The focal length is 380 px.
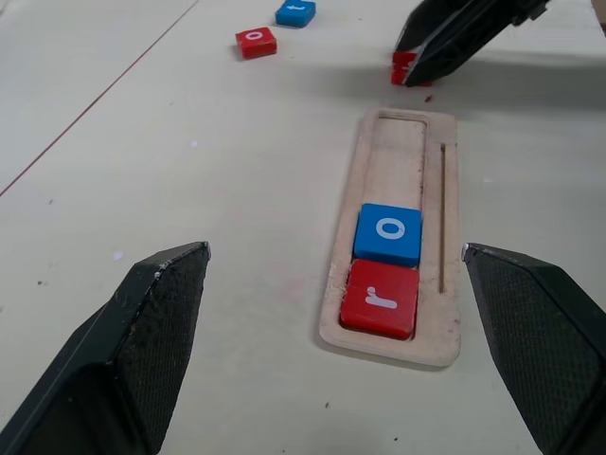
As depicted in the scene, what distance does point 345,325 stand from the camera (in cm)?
16.4

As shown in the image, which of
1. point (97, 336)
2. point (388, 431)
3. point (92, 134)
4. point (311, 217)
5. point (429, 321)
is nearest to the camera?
point (97, 336)

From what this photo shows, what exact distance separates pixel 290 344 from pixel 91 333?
110mm

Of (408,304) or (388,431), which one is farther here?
(408,304)

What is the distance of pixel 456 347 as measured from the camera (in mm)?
155

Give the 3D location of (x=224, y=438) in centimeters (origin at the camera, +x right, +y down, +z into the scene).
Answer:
(-2.9, 7.8, 13.8)

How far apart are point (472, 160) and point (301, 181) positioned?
104 mm

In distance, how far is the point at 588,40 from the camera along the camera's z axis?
12.25 inches

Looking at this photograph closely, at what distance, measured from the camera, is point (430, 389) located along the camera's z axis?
14.7 cm

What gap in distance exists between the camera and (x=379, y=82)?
0.28m

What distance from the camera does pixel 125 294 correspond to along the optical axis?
2.68 inches

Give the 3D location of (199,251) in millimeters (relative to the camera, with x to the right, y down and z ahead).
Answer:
(-27, 6, 96)

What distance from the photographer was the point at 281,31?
0.34m

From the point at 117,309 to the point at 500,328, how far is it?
0.08 meters

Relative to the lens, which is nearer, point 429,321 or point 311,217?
point 429,321

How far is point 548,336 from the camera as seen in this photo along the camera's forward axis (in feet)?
0.22

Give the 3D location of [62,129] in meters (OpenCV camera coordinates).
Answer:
(-0.174, -0.072, 0.264)

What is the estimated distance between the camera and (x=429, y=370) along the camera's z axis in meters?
0.15

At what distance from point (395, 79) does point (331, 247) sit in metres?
0.16

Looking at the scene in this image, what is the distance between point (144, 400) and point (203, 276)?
0.04 meters

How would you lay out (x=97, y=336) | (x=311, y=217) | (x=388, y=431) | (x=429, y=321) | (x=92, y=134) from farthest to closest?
(x=92, y=134) → (x=311, y=217) → (x=429, y=321) → (x=388, y=431) → (x=97, y=336)

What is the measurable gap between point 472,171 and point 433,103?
0.07 metres

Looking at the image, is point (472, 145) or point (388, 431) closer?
point (388, 431)
